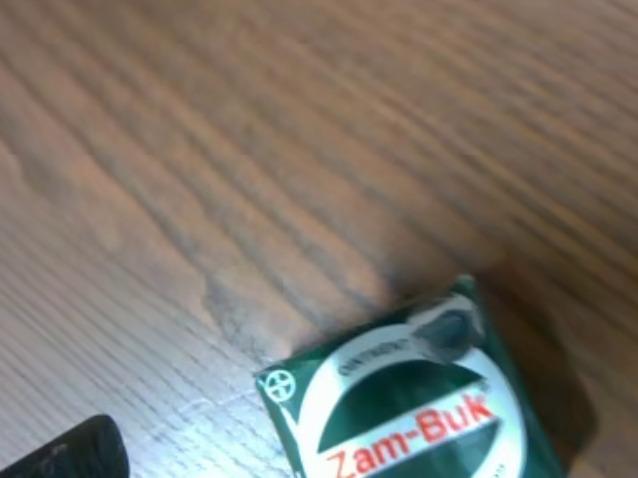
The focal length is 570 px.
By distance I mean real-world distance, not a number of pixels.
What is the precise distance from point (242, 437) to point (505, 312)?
0.286 feet

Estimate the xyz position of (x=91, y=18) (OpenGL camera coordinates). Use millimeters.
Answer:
(-78, 77, -206)

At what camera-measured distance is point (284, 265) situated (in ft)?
0.580

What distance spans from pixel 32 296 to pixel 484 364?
0.150 m

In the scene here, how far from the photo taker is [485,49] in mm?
168

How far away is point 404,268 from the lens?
167 millimetres

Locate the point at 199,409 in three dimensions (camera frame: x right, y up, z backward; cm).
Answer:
(-3.6, -5.2, -17.9)

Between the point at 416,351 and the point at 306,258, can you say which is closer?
the point at 416,351

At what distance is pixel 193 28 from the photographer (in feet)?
0.640

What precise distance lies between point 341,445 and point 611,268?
8.9 centimetres

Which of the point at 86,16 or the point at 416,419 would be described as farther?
the point at 86,16

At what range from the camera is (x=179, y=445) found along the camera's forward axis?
179mm

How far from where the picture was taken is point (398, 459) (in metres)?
0.136

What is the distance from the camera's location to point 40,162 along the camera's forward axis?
20.4cm

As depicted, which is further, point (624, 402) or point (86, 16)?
point (86, 16)

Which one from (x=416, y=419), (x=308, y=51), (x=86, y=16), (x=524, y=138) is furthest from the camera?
(x=86, y=16)

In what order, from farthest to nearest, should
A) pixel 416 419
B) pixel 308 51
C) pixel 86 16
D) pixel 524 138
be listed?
pixel 86 16
pixel 308 51
pixel 524 138
pixel 416 419

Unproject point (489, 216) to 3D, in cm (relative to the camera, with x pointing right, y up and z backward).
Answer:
(5.0, 0.7, -16.2)

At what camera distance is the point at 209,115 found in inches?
7.47

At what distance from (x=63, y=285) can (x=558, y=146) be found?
0.537 feet

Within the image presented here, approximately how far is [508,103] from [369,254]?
0.203 ft

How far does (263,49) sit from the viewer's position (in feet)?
0.615

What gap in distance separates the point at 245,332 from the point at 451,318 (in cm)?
6.9
